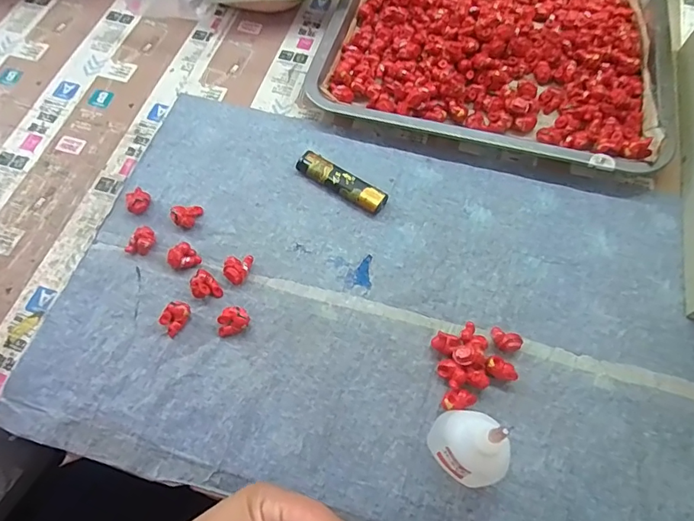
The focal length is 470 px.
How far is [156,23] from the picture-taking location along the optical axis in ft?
1.579

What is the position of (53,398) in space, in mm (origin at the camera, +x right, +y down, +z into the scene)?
(-196, 92, 313)

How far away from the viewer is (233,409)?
31.1cm

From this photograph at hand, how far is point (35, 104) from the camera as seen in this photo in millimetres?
426

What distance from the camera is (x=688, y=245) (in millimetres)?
356

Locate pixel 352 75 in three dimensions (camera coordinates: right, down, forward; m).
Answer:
(0.005, -0.166, 0.422)

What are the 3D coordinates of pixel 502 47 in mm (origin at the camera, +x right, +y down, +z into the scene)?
(143, -197, 433)

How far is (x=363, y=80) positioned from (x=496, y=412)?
0.298 m

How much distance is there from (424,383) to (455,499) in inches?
2.81

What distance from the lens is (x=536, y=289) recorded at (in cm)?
34.9

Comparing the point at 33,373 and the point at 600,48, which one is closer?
the point at 33,373

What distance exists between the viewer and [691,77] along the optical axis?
0.420 m

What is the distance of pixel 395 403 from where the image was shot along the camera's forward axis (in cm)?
31.3

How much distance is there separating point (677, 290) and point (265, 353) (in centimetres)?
30.5

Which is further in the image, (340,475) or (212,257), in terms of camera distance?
(212,257)

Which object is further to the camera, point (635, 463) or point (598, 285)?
point (598, 285)

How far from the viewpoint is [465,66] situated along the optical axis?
429mm

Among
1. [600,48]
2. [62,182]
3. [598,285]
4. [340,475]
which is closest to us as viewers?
[340,475]

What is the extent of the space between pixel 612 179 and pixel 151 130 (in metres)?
0.401

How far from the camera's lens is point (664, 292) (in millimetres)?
347

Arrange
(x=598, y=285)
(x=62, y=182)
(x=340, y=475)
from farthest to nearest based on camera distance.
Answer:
(x=62, y=182) > (x=598, y=285) > (x=340, y=475)

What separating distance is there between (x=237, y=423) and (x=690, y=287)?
0.335 m

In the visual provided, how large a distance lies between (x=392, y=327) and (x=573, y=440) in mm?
136
